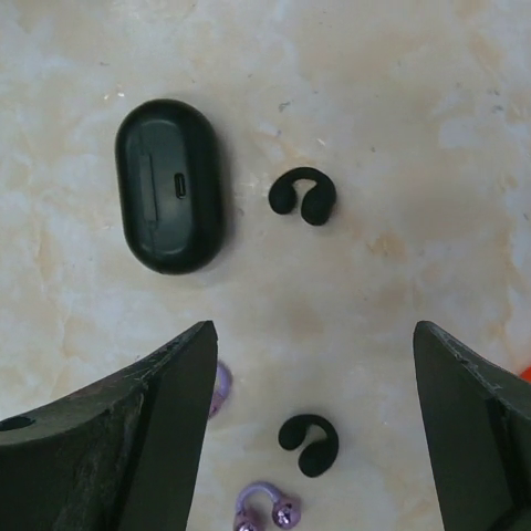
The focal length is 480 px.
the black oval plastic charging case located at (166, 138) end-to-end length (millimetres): 65
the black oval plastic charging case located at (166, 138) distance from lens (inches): 7.0
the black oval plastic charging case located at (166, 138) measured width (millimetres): 38
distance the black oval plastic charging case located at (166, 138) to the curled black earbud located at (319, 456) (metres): 0.143
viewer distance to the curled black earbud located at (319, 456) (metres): 0.204
